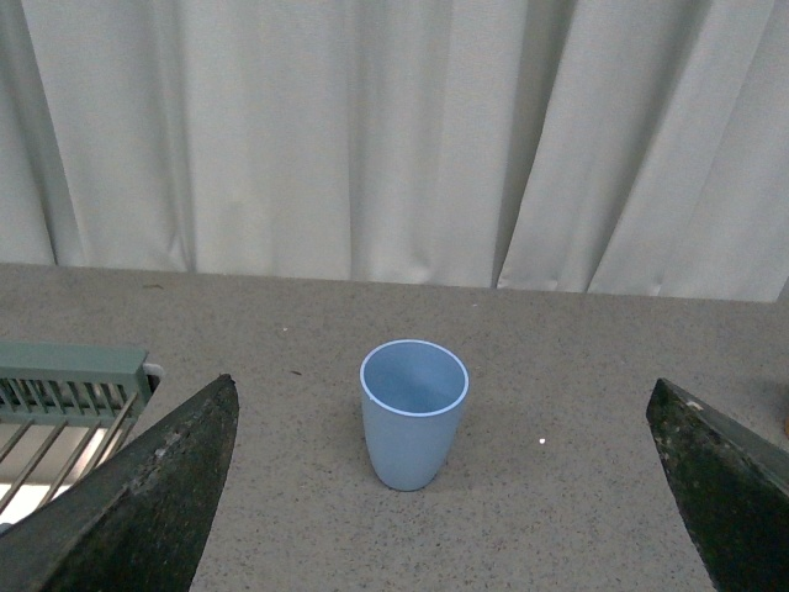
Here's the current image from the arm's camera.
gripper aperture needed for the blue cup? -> 7.1 centimeters
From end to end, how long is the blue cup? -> 11.8 centimeters
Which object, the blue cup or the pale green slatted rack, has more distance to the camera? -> the pale green slatted rack
